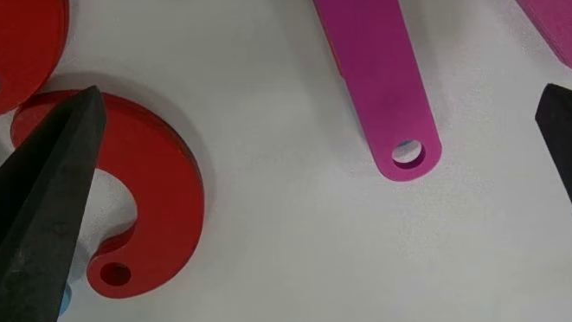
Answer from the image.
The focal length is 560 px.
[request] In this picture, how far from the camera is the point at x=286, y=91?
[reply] 0.162 metres.
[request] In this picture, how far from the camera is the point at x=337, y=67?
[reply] 0.151 metres.
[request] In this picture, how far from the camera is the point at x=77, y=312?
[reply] 0.195 metres.
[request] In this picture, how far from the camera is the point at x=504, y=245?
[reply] 0.196 metres.
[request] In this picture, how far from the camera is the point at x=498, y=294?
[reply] 0.206 metres.
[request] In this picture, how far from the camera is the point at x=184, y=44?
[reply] 0.153 metres.
